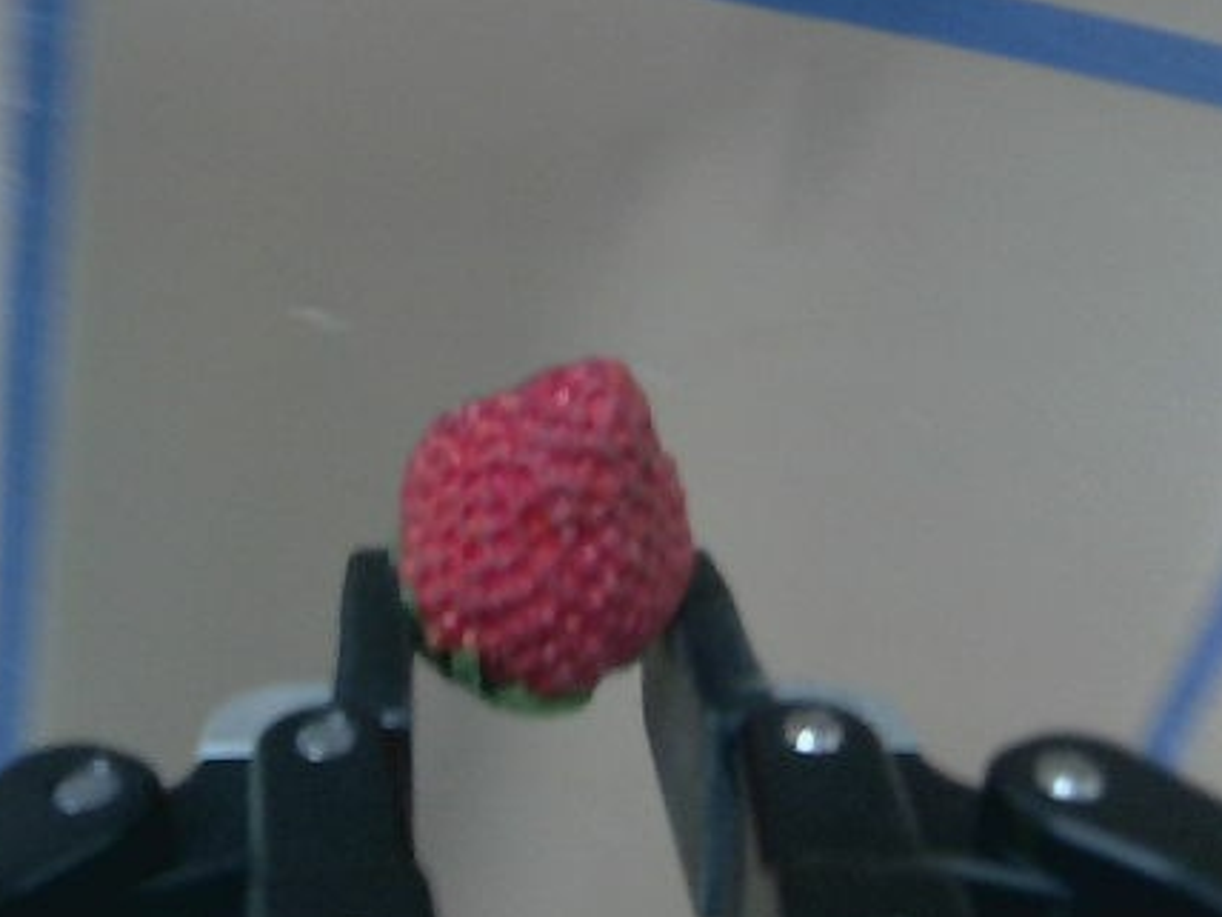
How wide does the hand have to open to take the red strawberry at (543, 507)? About 3.3cm.
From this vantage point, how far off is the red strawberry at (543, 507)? About 14.3cm.
